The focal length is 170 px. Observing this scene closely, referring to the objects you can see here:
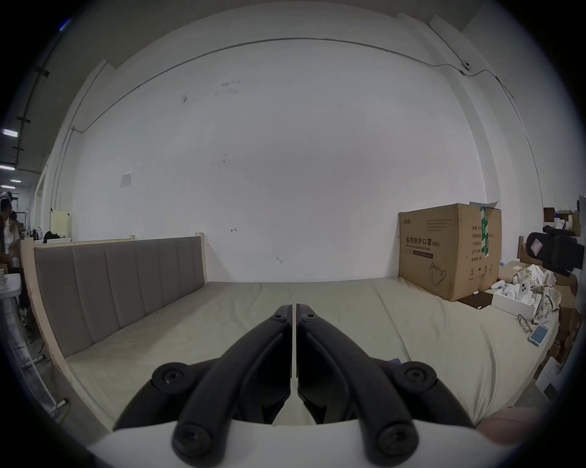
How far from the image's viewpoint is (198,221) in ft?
4.04

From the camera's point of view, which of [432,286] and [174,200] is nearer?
[432,286]

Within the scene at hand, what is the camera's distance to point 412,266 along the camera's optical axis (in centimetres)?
101.2

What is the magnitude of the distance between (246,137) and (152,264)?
1.12 metres

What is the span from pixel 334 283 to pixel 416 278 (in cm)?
56.8

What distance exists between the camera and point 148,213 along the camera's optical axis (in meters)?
1.24

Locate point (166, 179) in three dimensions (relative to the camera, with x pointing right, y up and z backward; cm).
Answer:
(-113.1, 49.9, -123.2)

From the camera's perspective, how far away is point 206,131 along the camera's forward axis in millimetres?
1218

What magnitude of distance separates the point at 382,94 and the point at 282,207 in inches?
59.34

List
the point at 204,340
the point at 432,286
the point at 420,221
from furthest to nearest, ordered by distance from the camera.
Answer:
the point at 420,221 → the point at 432,286 → the point at 204,340

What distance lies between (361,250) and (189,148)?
1654 mm

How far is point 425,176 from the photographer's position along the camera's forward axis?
3.859 ft

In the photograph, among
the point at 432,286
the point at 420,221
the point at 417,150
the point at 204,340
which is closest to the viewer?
the point at 204,340

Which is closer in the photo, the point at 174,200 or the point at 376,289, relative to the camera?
the point at 376,289

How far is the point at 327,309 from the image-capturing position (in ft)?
2.43

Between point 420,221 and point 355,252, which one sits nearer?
point 420,221

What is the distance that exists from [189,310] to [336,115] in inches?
66.15

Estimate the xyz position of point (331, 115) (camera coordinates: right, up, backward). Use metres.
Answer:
(0.317, 0.981, -1.192)

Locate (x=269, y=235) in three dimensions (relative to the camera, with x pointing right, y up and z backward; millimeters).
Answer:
(-165, -5, -1223)

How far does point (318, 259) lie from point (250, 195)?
26.53 inches

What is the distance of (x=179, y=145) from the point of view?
1225 mm

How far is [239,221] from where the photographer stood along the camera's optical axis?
1.23m

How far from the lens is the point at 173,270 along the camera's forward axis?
0.82 m
